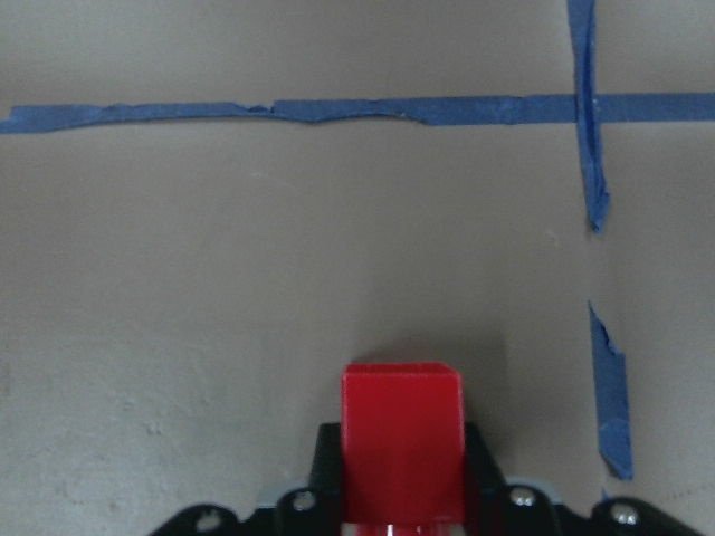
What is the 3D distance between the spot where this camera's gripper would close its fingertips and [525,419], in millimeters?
44

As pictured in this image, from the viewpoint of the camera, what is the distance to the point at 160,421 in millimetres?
169

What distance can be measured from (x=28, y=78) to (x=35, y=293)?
0.08 m

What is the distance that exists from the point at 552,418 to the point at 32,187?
19.0 cm

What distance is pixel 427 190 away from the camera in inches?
6.92

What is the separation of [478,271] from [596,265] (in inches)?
1.54

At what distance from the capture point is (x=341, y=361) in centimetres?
17.0

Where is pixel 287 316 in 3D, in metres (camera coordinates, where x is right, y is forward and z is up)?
(-0.024, 0.172, -0.016)

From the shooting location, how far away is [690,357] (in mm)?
170

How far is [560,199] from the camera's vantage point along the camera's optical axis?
0.17m

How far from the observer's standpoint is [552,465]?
16.7cm

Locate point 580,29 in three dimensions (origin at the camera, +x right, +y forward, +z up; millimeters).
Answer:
(77, 181, 83)

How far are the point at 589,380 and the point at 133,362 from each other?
14.9 centimetres

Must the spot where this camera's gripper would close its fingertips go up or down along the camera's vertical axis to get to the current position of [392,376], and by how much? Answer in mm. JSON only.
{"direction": "up", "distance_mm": 29}

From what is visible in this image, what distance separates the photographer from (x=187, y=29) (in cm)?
18.2

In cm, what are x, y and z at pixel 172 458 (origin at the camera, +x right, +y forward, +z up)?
(-6.1, 16.8, -6.2)

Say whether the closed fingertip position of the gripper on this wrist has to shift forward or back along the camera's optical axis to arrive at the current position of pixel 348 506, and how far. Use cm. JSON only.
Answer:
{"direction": "back", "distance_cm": 3.0}

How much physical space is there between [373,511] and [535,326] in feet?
0.26

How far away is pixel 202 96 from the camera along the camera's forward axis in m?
0.18

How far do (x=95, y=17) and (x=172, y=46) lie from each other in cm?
3.0

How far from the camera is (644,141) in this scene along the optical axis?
17.7 centimetres

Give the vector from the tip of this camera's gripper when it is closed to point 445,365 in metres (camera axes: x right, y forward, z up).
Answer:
(0.016, 0.009, 0.026)
